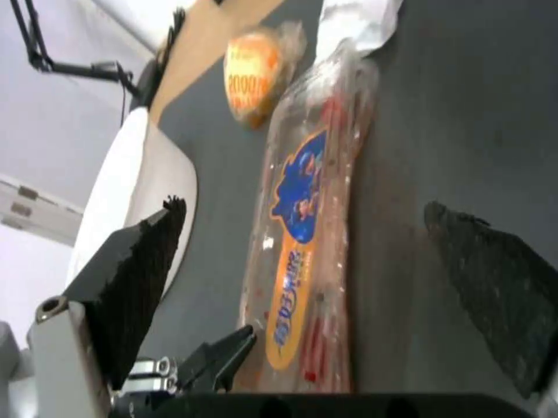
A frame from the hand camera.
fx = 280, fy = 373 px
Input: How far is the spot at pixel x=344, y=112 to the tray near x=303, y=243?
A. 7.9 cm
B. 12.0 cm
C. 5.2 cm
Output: A.
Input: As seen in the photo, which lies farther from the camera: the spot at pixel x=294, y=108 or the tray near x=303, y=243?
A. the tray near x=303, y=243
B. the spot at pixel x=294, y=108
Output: B.
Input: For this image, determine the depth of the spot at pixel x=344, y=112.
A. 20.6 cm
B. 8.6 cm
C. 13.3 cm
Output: A.
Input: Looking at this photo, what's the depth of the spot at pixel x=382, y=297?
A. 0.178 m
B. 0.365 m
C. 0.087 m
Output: A.
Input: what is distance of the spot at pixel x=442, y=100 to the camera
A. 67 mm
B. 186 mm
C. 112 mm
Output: B.
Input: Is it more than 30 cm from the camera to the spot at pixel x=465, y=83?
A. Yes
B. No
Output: B.
